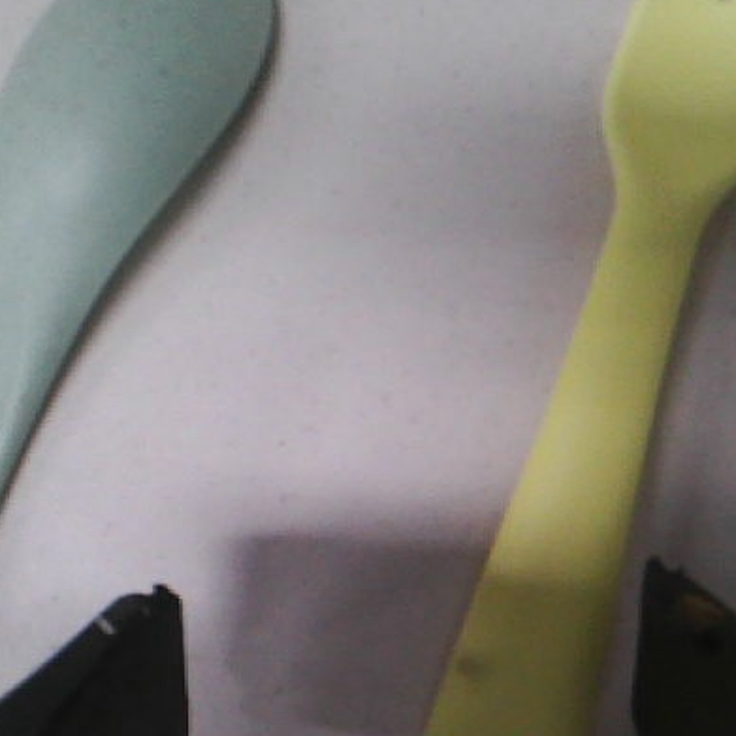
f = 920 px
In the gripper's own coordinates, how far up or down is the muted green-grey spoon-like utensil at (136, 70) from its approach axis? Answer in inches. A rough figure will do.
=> 3 inches up
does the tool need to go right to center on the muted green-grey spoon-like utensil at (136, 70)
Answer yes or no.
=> No
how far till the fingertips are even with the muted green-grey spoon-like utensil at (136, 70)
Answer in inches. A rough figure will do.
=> Around 2 inches
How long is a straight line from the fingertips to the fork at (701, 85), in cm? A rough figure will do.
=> Around 9 centimeters
